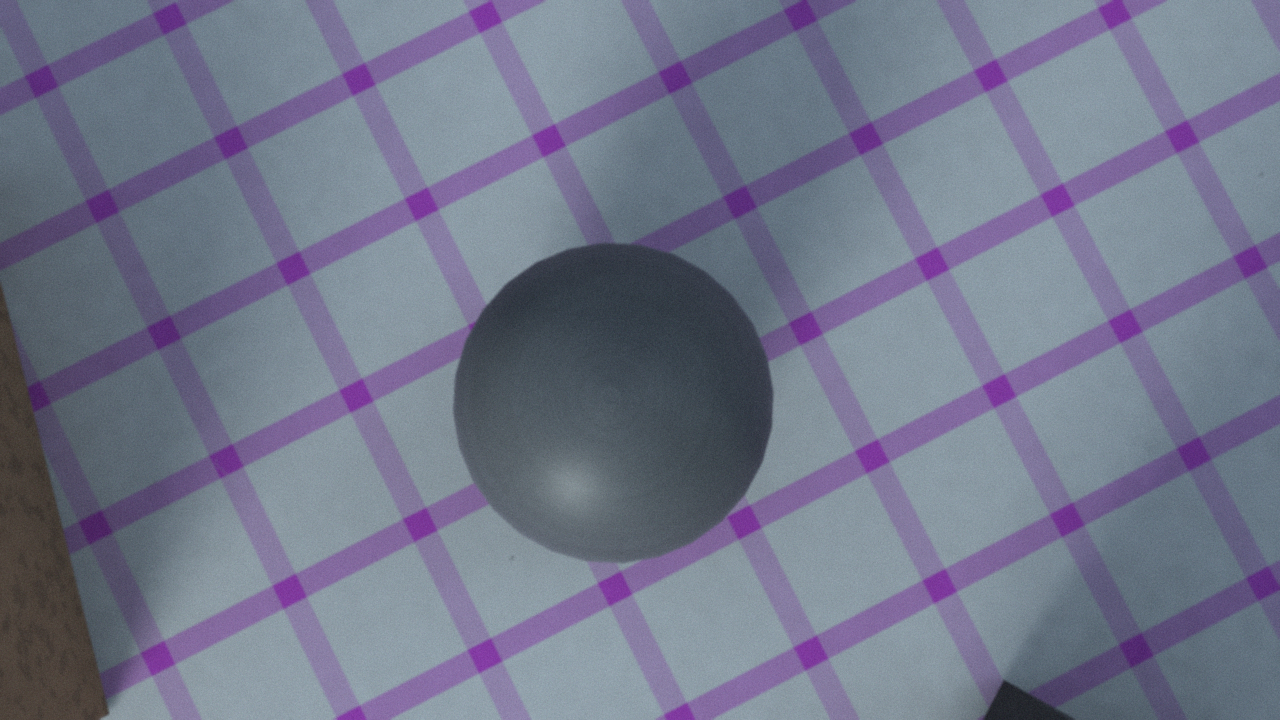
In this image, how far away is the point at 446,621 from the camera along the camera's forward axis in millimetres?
257

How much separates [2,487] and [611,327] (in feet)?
0.393

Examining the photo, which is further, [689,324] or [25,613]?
[25,613]

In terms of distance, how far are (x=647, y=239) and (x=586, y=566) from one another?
0.067 meters

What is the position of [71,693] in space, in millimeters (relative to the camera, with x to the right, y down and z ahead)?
(-106, 62, 241)

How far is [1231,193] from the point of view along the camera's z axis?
264mm

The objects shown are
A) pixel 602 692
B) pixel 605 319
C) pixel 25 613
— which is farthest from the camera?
pixel 602 692

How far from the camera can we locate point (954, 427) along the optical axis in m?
0.260

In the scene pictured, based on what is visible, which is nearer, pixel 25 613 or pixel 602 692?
pixel 25 613

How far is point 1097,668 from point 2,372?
22.2 cm

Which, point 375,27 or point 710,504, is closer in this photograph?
point 710,504

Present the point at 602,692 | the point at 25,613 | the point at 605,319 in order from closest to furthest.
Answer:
the point at 605,319
the point at 25,613
the point at 602,692

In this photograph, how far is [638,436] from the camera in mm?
204

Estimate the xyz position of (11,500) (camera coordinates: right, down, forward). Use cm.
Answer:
(-11.6, 2.6, 23.9)

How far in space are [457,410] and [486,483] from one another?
0.014 m

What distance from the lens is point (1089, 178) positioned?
0.264 m

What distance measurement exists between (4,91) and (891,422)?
19.2cm

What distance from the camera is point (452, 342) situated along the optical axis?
0.261 m

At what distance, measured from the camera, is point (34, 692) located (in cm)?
22.8

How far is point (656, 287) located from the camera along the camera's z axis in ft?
0.696

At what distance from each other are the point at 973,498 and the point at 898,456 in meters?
0.017

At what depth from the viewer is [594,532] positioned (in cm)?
21.3

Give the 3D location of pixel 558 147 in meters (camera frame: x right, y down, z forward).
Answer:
(-0.017, -0.043, 0.264)
